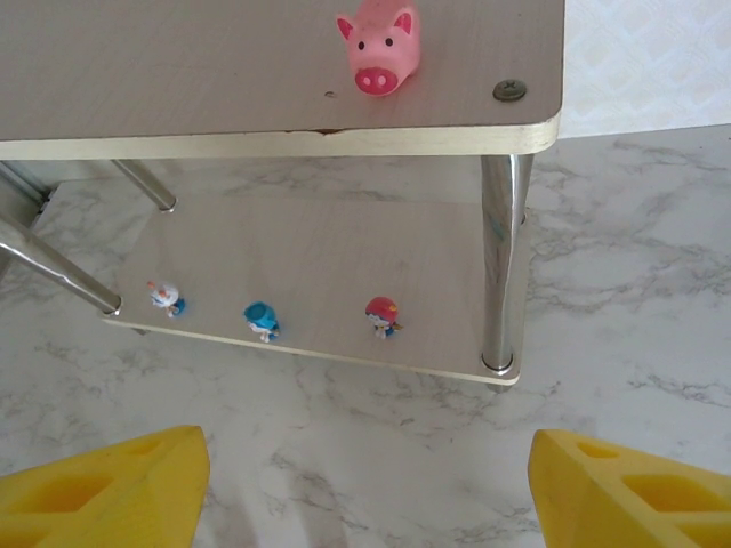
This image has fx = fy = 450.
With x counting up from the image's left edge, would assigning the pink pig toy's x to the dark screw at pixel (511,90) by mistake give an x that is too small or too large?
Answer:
Too small.
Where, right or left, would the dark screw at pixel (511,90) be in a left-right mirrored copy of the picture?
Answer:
Left.
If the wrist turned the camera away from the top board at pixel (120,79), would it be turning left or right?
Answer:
Right.
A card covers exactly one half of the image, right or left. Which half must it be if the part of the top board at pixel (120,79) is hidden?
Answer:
Left.
